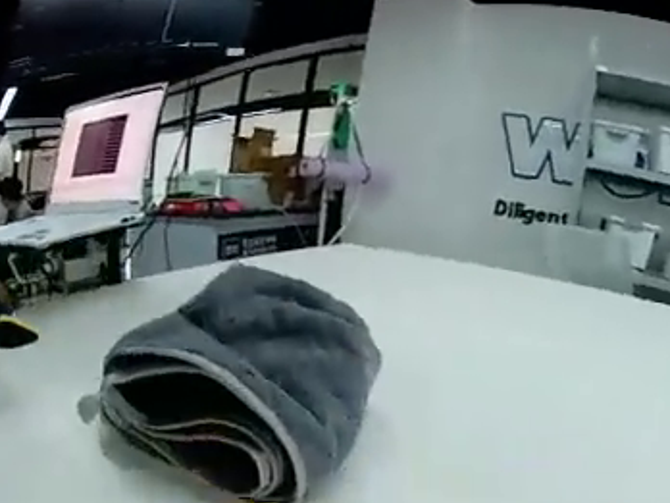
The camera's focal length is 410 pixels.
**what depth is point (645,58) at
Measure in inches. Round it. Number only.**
77

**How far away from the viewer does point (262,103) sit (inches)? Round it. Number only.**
177

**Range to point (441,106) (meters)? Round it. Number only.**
2.74

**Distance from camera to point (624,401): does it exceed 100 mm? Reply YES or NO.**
YES.

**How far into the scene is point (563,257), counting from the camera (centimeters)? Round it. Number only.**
135

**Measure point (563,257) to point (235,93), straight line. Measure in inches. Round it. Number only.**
178

